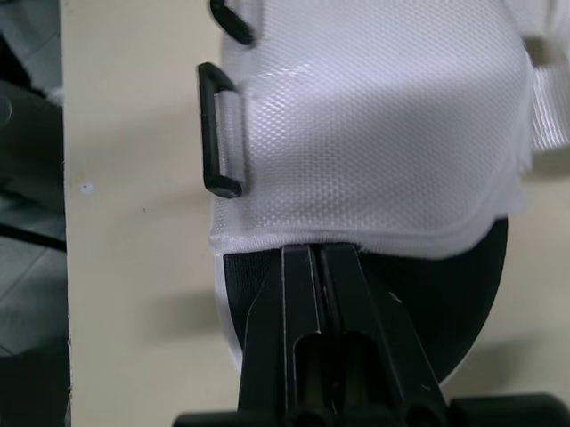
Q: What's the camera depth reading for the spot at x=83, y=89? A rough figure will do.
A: 15 cm
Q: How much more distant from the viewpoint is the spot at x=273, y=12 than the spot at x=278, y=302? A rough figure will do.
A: 2 cm
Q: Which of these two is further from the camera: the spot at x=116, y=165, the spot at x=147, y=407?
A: The spot at x=116, y=165
